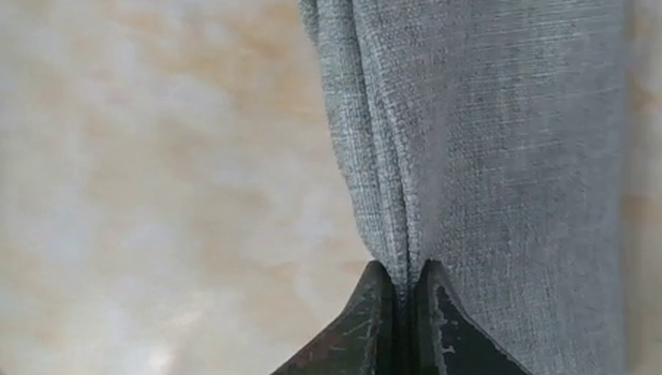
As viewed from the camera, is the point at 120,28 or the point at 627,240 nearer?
the point at 627,240

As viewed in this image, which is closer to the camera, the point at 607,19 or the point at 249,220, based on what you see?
the point at 607,19

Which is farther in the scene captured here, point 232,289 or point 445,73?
point 232,289

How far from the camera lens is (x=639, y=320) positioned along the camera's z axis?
17.0 centimetres

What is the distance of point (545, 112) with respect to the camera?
15.1cm

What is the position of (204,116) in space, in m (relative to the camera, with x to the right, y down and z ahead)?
(-0.043, -0.025, 0.233)

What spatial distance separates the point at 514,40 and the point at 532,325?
7.5 cm

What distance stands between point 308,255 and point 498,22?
0.11 m

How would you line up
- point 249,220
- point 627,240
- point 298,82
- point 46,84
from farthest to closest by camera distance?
point 46,84, point 249,220, point 298,82, point 627,240

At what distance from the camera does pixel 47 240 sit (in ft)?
0.94

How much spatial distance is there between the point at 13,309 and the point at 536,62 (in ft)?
0.86

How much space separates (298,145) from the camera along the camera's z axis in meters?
0.22

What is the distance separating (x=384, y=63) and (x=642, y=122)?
0.07 meters

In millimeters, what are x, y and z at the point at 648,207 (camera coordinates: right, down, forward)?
(87, 5, 163)

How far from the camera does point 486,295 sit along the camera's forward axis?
161 mm

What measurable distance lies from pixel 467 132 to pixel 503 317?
51 mm

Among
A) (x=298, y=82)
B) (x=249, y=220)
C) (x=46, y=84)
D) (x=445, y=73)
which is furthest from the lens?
(x=46, y=84)

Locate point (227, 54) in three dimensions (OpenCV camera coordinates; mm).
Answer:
(-34, -45, 223)

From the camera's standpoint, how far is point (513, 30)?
147 mm

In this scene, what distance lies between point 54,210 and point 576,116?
21.8 cm

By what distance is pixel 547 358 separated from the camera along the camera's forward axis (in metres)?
0.17

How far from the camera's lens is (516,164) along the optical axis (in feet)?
0.50

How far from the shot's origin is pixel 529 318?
163 mm
